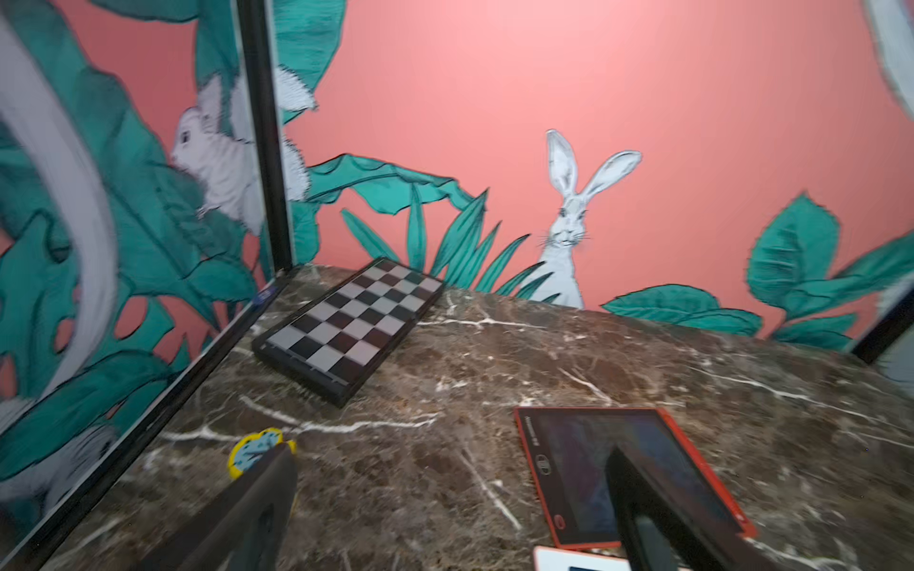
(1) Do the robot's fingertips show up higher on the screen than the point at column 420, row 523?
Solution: yes
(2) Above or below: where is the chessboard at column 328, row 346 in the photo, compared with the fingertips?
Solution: above
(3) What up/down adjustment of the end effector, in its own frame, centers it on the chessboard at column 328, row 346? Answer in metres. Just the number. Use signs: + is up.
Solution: -0.167
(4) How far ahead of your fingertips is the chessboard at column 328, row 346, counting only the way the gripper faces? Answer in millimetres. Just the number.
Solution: 265
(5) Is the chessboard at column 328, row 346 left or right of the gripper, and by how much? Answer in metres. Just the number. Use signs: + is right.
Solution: -0.155
